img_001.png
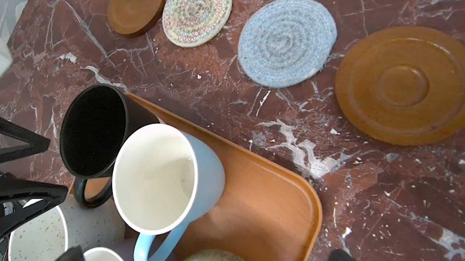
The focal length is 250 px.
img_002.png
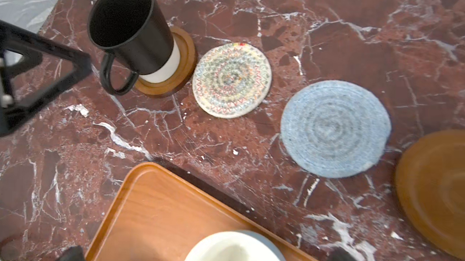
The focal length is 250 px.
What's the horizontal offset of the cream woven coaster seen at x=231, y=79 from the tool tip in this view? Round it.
right 4 cm
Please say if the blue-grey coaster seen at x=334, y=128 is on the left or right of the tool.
right
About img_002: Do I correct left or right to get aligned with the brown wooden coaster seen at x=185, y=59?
left
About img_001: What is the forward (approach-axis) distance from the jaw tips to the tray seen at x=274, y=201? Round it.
13 cm
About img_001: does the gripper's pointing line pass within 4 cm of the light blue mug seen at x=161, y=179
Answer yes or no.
no
